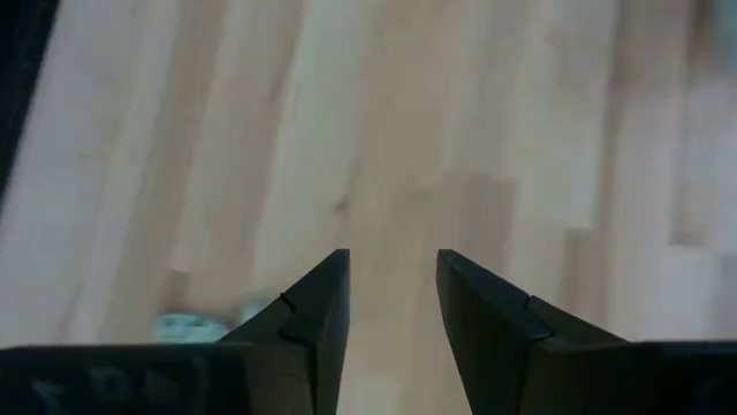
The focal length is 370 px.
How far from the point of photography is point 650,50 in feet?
0.693

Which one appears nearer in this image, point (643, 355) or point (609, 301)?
point (643, 355)

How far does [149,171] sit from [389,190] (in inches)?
5.14

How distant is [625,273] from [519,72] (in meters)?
0.123

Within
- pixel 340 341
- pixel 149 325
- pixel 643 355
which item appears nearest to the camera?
pixel 643 355

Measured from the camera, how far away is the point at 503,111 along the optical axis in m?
0.207

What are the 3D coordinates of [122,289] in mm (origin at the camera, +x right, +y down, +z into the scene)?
(-128, 45, 195)

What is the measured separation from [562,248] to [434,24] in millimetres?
142

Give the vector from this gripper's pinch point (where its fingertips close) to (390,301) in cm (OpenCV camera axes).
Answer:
(0.2, 3.2, 8.6)

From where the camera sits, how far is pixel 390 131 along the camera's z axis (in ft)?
0.674

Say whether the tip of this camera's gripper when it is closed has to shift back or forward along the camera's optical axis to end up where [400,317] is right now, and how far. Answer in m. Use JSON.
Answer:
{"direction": "forward", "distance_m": 0.085}

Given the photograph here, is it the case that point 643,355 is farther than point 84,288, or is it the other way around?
point 84,288

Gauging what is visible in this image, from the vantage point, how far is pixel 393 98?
207 mm

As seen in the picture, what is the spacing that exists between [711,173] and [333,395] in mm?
238

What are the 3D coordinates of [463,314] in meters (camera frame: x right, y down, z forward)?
(0.022, 0.024, 0.084)

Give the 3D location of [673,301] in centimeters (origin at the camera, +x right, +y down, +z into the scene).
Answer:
(16.2, 5.1, 19.6)

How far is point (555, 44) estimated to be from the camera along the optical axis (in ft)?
0.694

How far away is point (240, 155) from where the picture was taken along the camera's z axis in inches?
8.01

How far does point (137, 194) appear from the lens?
20.1 centimetres

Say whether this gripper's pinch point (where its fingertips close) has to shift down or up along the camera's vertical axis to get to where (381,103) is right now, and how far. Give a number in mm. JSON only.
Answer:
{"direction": "up", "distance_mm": 74}

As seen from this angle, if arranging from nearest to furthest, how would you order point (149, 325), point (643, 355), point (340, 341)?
point (643, 355)
point (340, 341)
point (149, 325)

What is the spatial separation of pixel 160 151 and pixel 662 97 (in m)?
0.280

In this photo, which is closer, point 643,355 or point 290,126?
point 643,355

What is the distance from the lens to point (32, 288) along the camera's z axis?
195mm

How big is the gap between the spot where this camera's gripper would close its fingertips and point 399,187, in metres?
0.097

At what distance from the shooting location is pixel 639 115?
0.207 metres
